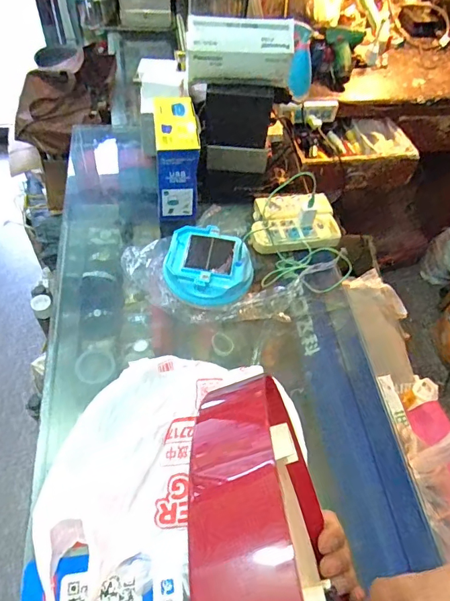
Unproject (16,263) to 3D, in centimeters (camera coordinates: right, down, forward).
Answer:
(-90.5, -15.9, 189.7)

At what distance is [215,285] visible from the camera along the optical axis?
821mm

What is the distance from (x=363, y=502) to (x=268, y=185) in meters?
0.759

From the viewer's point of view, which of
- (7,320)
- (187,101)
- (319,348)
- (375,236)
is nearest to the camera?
(319,348)

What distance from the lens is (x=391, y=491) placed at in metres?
0.705

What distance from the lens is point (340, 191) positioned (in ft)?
4.482

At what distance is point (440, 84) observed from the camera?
4.909 feet

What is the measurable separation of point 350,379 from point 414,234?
1.433m

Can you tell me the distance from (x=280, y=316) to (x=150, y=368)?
272 millimetres

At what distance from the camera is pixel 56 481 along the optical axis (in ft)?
2.036

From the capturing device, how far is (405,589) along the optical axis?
24.9 centimetres

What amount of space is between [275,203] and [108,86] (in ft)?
2.414

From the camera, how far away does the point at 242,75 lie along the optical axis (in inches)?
37.56

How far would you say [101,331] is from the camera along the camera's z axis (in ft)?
3.306

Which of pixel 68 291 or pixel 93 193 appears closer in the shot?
pixel 68 291

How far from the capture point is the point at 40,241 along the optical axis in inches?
60.98

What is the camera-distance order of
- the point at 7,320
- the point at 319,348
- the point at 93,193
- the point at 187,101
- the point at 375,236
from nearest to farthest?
the point at 319,348 < the point at 187,101 < the point at 93,193 < the point at 7,320 < the point at 375,236

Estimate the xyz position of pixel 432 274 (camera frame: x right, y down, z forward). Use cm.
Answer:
(98.8, -12.3, 207.6)

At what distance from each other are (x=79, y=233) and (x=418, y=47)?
1.453 meters

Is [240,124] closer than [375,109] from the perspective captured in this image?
Yes

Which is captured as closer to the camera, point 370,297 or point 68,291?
point 68,291

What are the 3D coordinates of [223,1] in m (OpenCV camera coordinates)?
(-0.005, -0.843, 1.233)

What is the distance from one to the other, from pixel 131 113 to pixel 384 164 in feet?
2.544
